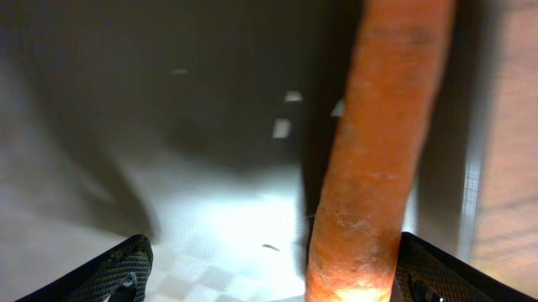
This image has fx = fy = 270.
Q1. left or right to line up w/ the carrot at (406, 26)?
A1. right

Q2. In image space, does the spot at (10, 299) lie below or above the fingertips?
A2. below

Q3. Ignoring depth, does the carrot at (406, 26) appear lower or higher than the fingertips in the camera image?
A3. higher

